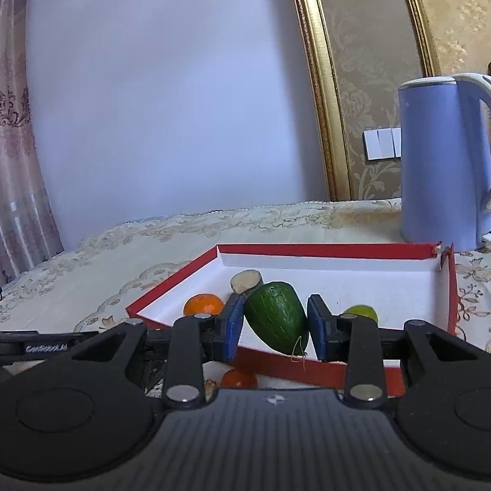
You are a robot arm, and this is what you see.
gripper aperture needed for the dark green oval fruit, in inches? approximately 0.9 in
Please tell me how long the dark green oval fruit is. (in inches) approximately 1.3 in
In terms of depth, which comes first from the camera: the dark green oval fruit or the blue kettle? the dark green oval fruit
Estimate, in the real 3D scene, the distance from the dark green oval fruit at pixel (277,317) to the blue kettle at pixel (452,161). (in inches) approximately 13.1 in
